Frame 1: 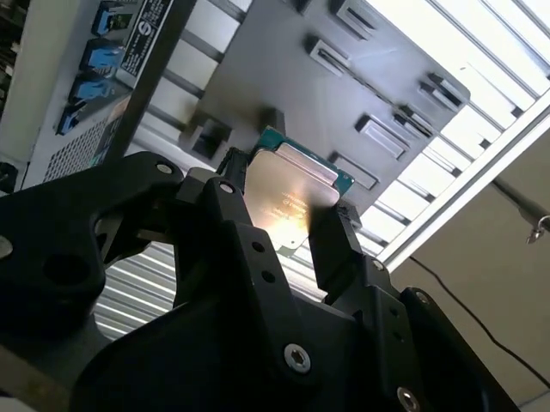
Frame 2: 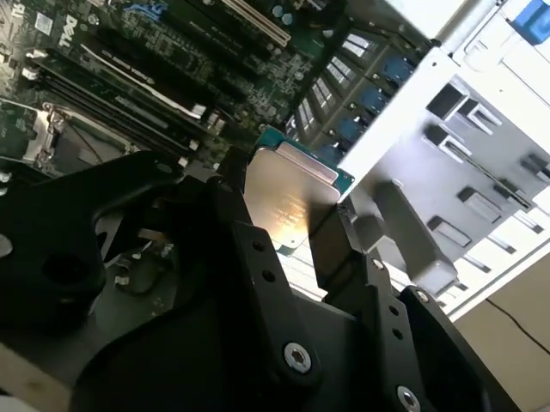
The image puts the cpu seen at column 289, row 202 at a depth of 14.6 centimetres.
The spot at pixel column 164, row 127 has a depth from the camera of 31.9 centimetres.
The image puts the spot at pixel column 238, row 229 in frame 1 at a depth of 8.8 centimetres.
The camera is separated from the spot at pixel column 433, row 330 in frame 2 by 10.1 centimetres.
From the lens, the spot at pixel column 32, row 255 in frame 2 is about 6.1 centimetres away.
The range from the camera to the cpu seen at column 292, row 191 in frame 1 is 13.7 centimetres.
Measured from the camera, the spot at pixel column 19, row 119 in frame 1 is 16.5 centimetres away.
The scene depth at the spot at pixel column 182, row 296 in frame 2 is 9.2 centimetres.
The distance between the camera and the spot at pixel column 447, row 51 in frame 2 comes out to 15.2 centimetres.
